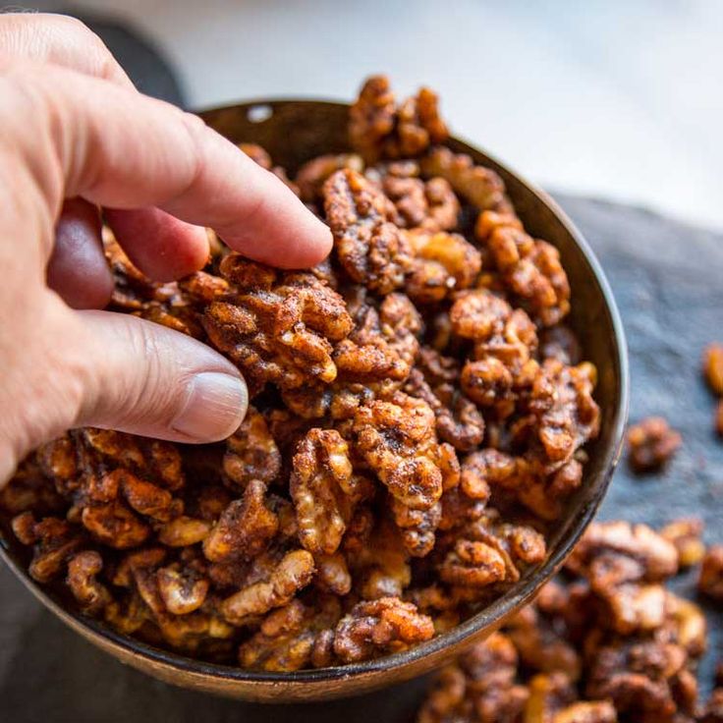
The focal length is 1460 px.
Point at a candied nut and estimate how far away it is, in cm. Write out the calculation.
Position in the image: (276, 324)
Edge pixels: (227, 297), (335, 367)
Span in the image = √((335 - 227)² + (367 - 297)²) = 129 px
True span ≈ 2.6 cm
Depth = focal length × true span / span in the image = 1460 × 2.6 / 129 = 29.4 cm
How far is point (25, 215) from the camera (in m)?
0.241
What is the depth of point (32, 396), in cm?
24.8
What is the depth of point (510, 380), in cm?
31.7
